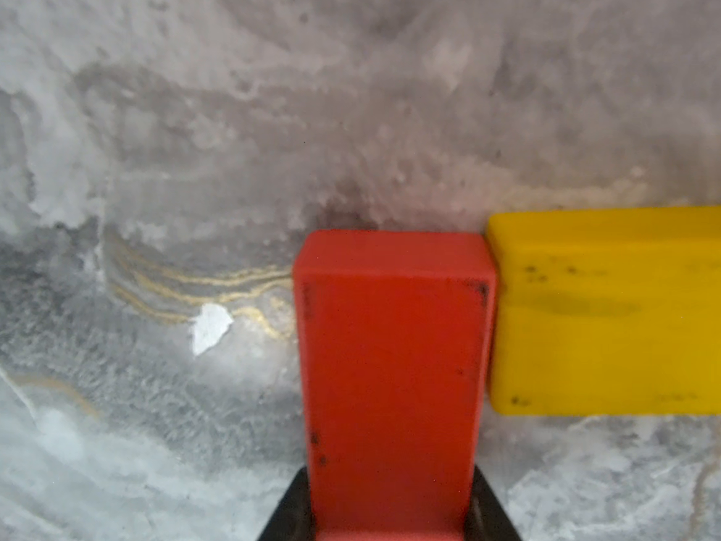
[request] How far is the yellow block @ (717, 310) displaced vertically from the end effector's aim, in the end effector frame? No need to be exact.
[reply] 6 cm up
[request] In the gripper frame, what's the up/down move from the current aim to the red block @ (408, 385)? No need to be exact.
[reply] 4 cm up
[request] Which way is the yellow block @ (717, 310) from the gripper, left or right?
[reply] Right
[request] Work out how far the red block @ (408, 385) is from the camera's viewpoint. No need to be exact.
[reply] 6 cm
